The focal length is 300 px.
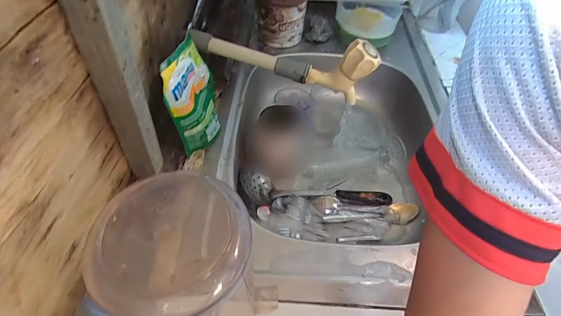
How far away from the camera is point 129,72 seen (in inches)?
11.37

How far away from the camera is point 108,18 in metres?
0.242

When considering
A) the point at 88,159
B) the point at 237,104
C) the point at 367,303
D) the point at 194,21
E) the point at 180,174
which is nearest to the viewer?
the point at 180,174

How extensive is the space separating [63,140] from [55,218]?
0.073 metres

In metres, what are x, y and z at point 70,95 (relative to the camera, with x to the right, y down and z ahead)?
(-0.181, -0.053, 0.262)

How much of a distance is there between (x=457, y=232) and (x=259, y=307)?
25.3 cm

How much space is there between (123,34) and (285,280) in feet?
1.077

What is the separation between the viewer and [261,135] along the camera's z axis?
0.633m

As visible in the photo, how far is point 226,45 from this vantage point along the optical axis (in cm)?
47.8

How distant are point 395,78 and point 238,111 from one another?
42.9cm

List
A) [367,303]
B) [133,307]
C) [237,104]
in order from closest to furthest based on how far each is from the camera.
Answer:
1. [133,307]
2. [367,303]
3. [237,104]

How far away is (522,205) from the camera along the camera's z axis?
17.2 centimetres

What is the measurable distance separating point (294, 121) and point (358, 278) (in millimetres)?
334

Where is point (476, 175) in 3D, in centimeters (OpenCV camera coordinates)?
(12.0, 1.0, 18.6)

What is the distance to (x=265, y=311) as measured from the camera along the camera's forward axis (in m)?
0.363

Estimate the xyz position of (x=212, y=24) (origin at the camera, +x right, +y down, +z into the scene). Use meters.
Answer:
(-0.166, -0.325, 0.741)

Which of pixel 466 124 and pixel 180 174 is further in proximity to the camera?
pixel 180 174

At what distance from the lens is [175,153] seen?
1.713 ft

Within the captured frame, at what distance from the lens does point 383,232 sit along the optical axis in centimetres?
55.5

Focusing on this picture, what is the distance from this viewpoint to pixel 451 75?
68.2cm

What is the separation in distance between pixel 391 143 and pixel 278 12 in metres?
0.370

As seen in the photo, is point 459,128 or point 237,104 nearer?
point 459,128

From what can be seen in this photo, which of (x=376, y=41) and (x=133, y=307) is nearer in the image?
(x=133, y=307)
